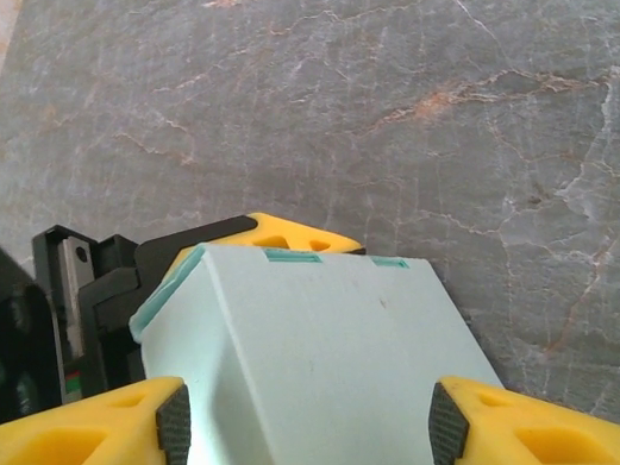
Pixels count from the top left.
[INFO] depth of the surface at (100, 400) (cm): 7.9
[INFO] camera-to-paper box at (315, 322) distance (cm): 11.9
[INFO] the surface at (130, 415) distance to camera (cm): 7.3
[INFO] the surface at (27, 188) to the paper box at (315, 322) dist (cm): 41.8
[INFO] the surface at (27, 188) depth estimate (cm): 43.3
[INFO] lens-to-surface at (198, 390) distance (cm): 10.8
